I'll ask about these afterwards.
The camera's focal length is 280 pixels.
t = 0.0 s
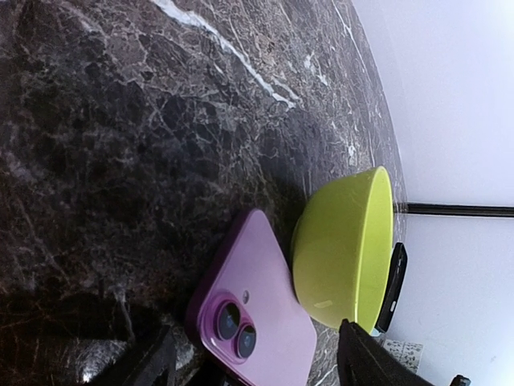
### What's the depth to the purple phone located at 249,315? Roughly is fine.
113 millimetres.

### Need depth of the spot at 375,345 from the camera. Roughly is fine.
68 millimetres.

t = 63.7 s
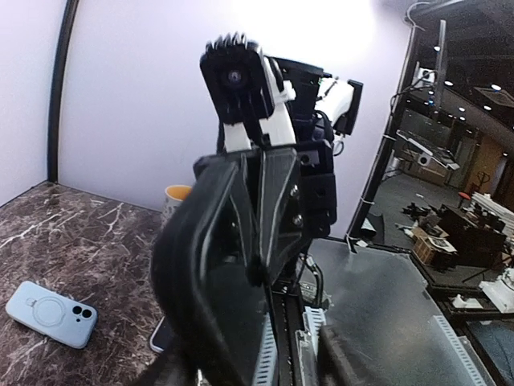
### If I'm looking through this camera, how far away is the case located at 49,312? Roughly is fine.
318 millimetres.

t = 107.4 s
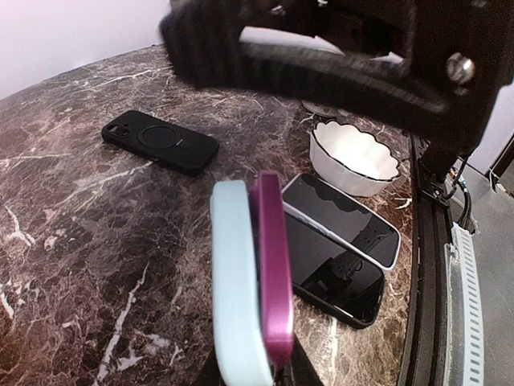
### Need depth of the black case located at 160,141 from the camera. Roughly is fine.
327 millimetres.

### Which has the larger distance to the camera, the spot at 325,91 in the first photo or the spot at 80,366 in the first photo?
The spot at 325,91 in the first photo.

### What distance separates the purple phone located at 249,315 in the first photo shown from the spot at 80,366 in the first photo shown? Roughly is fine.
72 millimetres.

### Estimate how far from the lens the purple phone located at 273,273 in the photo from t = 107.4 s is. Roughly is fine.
67 millimetres.

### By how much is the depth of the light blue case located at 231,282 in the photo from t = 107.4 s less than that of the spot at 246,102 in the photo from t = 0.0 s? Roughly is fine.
66 millimetres.

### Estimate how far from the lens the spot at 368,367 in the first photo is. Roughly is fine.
61 millimetres.

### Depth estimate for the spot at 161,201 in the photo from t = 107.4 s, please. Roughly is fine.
273 millimetres.

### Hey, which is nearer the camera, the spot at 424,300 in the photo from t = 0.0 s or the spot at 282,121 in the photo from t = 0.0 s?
The spot at 282,121 in the photo from t = 0.0 s.

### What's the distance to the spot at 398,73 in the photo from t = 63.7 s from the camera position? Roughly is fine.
653 millimetres.

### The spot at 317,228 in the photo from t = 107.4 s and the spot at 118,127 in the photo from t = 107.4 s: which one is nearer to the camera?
The spot at 317,228 in the photo from t = 107.4 s.

